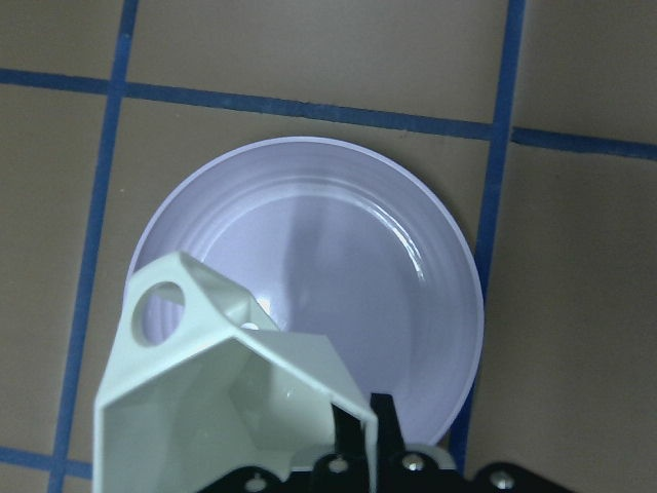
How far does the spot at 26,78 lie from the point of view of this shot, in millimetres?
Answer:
About 297 millimetres.
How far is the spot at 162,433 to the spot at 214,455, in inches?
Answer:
About 1.0 inches.
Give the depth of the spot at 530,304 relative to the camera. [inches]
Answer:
About 10.6 inches.
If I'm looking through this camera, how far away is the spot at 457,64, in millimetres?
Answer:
About 276 millimetres.
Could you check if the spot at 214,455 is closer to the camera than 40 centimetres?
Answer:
Yes.
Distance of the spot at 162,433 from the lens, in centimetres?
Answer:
About 14.4 centimetres.
